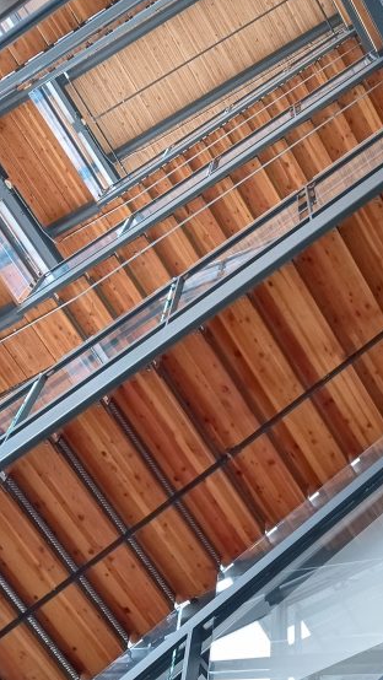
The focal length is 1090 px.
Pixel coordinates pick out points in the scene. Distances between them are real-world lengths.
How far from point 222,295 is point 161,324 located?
1.68ft

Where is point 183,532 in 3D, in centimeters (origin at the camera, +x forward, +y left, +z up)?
(853, 6, -152)

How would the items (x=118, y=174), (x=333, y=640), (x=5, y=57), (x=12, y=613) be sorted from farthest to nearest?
(x=118, y=174) > (x=5, y=57) > (x=12, y=613) > (x=333, y=640)

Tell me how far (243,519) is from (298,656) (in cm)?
442

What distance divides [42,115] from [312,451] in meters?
6.59

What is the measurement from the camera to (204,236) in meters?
13.4

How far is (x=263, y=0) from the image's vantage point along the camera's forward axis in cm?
1434

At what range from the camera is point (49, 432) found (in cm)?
766

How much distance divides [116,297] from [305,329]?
530 cm

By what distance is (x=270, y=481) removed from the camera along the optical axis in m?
8.80

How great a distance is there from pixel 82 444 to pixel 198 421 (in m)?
0.95

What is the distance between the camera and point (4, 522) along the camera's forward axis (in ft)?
25.5

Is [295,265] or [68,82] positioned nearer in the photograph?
[295,265]

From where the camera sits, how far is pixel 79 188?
14.2 m

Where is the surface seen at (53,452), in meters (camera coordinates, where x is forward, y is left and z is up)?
(7.85, 1.00, -0.81)

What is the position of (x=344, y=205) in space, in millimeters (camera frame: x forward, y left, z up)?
(8338, -1169, 1024)

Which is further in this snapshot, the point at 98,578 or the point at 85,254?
the point at 85,254

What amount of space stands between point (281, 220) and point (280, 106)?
5898 millimetres

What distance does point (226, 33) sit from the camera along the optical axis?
14.6 metres

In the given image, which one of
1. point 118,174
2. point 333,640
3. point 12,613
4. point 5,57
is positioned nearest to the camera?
point 333,640

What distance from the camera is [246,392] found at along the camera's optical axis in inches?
335

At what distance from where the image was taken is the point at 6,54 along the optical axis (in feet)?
40.1

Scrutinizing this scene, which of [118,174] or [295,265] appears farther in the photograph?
[118,174]
